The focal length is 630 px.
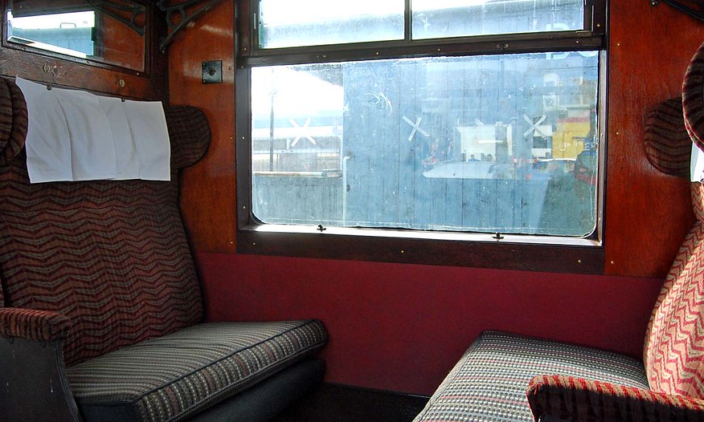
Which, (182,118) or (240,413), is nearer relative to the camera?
(240,413)

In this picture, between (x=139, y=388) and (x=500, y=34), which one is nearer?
(x=139, y=388)

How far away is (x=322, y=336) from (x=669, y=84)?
5.95 feet

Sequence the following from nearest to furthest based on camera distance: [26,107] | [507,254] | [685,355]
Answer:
[685,355]
[26,107]
[507,254]

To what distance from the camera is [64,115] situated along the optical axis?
2.57 metres

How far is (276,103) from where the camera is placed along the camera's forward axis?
10.3 feet

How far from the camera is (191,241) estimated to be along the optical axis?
3.25 m

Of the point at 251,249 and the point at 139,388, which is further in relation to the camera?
the point at 251,249

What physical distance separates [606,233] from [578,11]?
0.94 metres

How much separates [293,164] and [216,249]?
23.3 inches

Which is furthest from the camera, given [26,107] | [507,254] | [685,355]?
[507,254]

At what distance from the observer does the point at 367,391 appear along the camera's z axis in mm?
2927

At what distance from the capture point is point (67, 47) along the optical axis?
8.92ft

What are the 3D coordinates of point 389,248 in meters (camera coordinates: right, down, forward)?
(0.17, 0.17, 2.88)

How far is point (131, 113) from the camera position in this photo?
293 centimetres

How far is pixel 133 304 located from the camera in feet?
8.97

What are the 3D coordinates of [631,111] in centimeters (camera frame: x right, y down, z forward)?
(112, -40, 255)

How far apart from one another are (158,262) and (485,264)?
1.51 meters

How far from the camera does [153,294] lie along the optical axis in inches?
112

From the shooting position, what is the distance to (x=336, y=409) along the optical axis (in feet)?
9.69

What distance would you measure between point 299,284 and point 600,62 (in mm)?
1674

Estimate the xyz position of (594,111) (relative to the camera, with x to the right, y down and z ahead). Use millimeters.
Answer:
(1021, -422, 2666)

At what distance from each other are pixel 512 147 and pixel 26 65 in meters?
2.06
